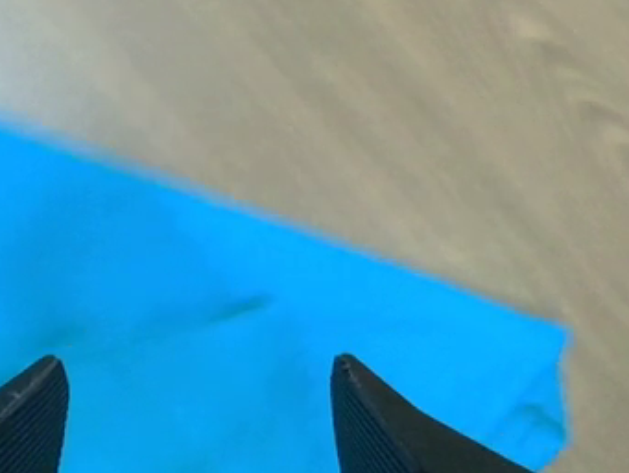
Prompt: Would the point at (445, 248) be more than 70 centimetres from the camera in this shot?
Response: No.

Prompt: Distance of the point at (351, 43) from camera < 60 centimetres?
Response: Yes.

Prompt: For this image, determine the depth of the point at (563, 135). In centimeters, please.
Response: Its depth is about 27.9 centimetres.

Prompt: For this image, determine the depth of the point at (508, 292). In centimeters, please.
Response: Around 27.2 centimetres.

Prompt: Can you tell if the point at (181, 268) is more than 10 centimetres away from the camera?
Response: Yes.

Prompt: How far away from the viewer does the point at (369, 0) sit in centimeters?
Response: About 26.5 centimetres from the camera.

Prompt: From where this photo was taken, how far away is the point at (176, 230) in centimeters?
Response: It's roughly 24.2 centimetres from the lens.

